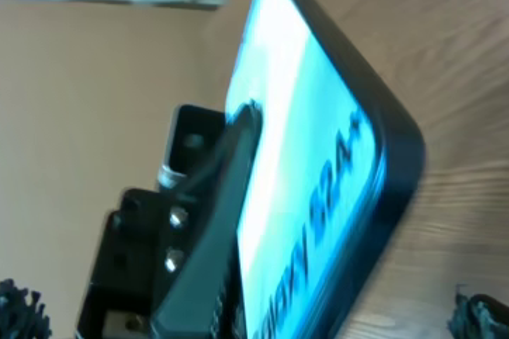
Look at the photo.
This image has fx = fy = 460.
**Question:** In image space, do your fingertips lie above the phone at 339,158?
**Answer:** No.

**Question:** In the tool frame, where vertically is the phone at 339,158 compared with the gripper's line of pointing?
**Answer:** 0.038 m up.

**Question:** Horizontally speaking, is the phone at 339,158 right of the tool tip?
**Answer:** Yes

